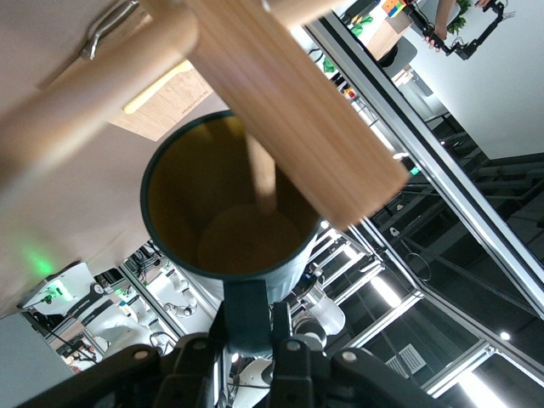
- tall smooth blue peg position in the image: Tall smooth blue peg not found.
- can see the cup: Yes.
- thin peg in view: Yes.
